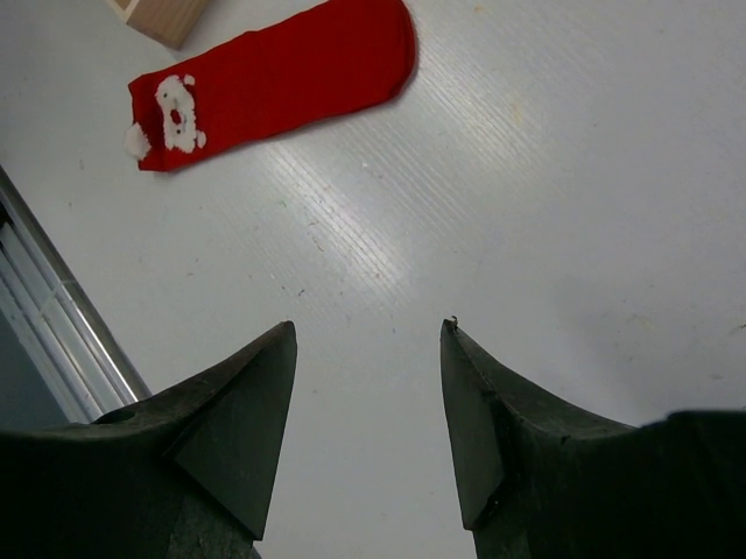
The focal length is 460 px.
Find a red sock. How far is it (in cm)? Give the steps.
Location: (338, 58)
Endpoints: (252, 32), (284, 131)
Apparent span = √((284 − 252)² + (131 − 32)²) = 104 px
Real span ≈ 7.7 cm
Distance from the camera = focal length × real span ÷ apparent span = 460 × 7.7 ÷ 104 = 34.1 cm
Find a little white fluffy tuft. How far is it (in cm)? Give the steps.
Location: (135, 140)
Endpoints: (127, 132), (147, 152)
Apparent span = √((147 − 127)² + (152 − 132)²) = 28 px
Real span ≈ 2.3 cm
Distance from the camera = focal length × real span ÷ apparent span = 460 × 2.3 ÷ 28 = 37.8 cm
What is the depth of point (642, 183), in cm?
25.5
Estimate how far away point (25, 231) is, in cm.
45.8
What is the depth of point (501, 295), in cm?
28.7
